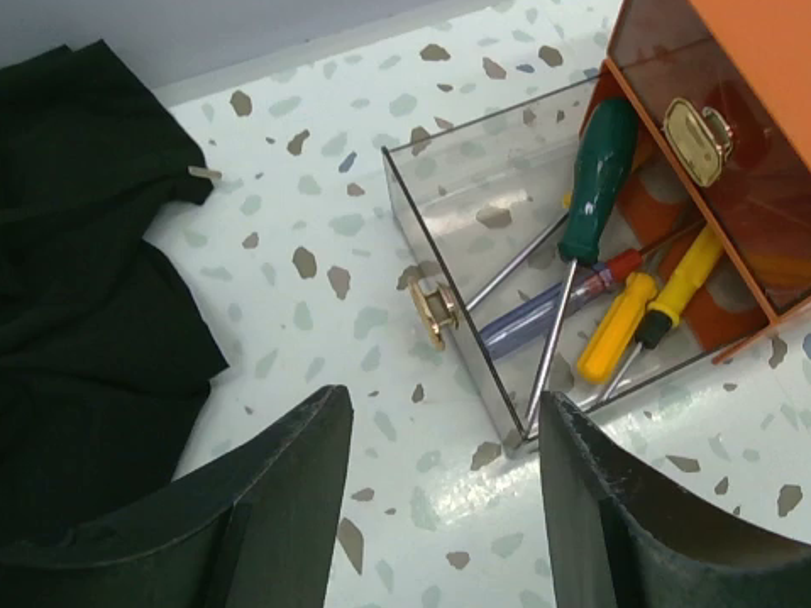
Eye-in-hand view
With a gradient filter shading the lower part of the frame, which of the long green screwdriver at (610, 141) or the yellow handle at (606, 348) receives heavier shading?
the yellow handle
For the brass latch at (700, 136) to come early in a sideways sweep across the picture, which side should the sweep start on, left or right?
right
